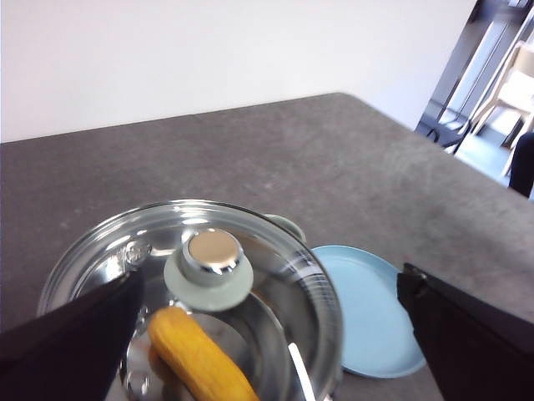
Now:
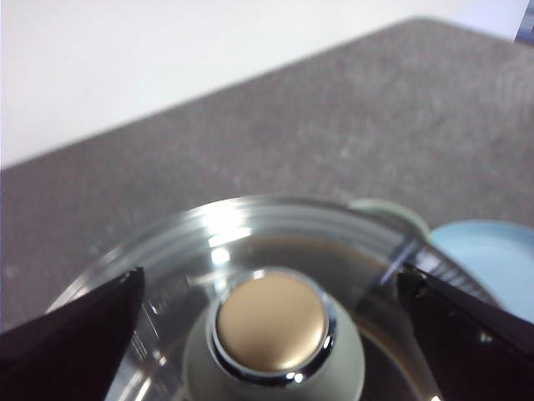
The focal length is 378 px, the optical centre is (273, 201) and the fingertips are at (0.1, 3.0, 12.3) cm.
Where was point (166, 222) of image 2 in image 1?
[152, 203]
